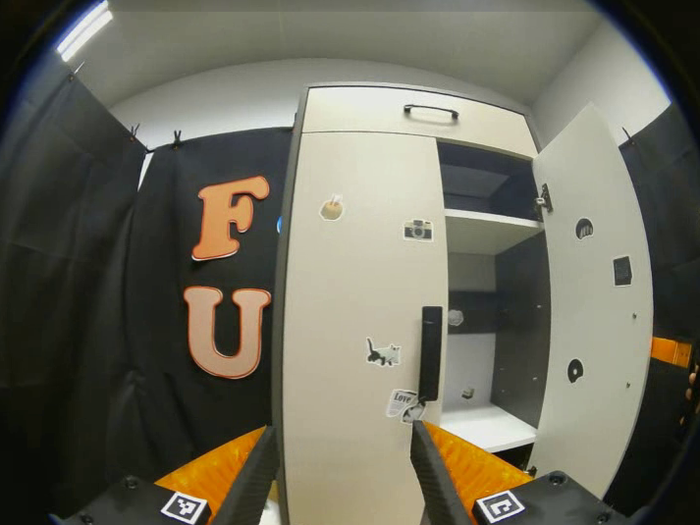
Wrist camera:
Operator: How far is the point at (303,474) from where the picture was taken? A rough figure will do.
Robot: 39 cm
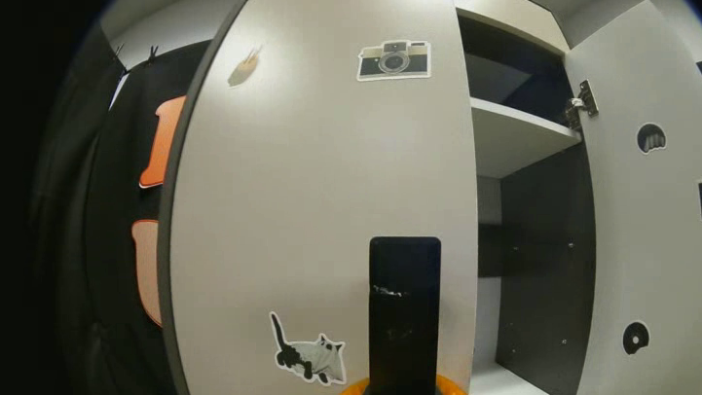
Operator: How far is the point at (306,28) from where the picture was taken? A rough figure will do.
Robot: 23 cm
